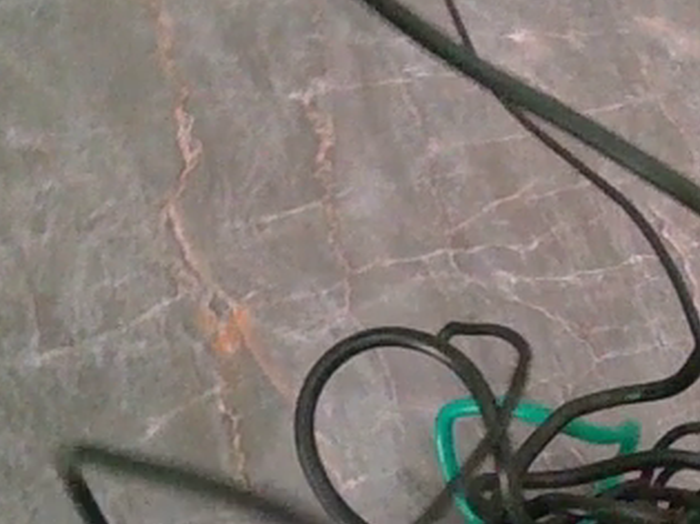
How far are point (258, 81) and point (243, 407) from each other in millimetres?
73

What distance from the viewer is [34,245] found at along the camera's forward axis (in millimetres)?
161

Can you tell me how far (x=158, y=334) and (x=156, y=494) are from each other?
28 millimetres

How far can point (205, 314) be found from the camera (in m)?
0.16

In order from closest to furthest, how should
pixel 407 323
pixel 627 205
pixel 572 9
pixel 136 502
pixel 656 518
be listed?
pixel 656 518 < pixel 136 502 < pixel 407 323 < pixel 627 205 < pixel 572 9

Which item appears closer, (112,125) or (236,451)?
(236,451)

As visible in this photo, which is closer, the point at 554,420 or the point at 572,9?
the point at 554,420

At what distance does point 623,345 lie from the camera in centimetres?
17.2

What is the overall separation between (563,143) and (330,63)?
5.5 centimetres

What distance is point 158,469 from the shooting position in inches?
5.64

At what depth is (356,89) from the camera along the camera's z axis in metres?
0.19

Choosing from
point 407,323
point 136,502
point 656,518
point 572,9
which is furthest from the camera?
point 572,9

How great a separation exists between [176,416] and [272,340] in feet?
0.07

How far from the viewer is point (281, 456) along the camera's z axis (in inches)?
5.84

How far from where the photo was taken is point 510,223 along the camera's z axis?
183 mm

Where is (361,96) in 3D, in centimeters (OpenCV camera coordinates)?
(0.3, -3.5, 19.3)

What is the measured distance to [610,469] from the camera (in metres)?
0.12

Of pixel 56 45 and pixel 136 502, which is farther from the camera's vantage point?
pixel 56 45

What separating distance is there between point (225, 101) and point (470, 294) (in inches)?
2.51

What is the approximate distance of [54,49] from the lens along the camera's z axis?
0.604 ft

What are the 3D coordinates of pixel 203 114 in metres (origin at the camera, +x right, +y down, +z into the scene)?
(-0.029, -0.029, 0.183)

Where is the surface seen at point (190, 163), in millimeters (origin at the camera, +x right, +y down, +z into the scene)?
(-30, -19, 176)
